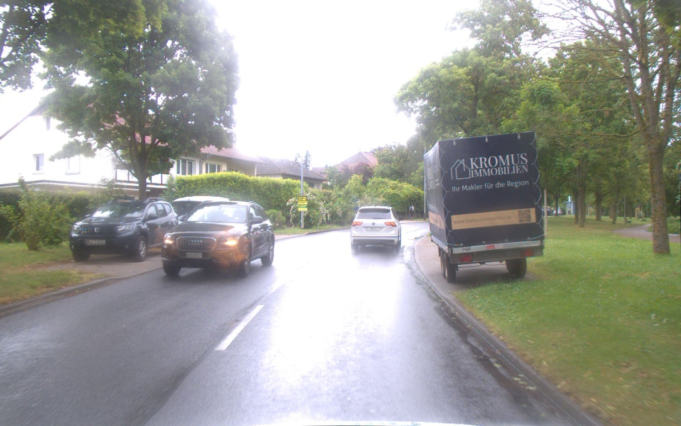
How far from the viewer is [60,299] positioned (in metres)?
9.30

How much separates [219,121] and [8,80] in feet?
28.3

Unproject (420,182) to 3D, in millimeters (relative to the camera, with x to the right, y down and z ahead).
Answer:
(8780, -3070, 67550)

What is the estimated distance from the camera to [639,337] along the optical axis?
616 cm

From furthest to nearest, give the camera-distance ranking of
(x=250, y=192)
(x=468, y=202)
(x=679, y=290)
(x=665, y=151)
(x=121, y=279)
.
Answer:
(x=250, y=192) > (x=665, y=151) > (x=121, y=279) > (x=468, y=202) > (x=679, y=290)

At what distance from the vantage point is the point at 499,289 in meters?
10.1

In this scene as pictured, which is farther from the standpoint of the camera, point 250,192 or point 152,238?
point 250,192

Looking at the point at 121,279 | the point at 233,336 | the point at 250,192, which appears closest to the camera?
the point at 233,336

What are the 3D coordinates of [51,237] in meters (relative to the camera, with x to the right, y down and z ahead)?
(-9.42, 0.86, 18.30)

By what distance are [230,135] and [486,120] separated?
18674mm

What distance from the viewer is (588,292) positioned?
348 inches

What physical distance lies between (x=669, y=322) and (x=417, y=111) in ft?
84.0

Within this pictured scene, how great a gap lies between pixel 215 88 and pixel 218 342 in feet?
51.8

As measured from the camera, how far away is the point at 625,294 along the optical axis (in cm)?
885

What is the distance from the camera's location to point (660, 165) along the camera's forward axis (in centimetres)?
1374

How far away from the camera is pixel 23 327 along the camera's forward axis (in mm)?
7265

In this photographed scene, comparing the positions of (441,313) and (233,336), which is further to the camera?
(441,313)

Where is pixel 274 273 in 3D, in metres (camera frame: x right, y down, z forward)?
(-1.73, 1.47, 13.77)

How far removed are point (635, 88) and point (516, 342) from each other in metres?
10.2

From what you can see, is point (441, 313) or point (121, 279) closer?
point (441, 313)

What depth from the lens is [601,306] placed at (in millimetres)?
7877

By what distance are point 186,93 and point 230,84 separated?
211 centimetres

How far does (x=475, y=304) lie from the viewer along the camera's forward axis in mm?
8942
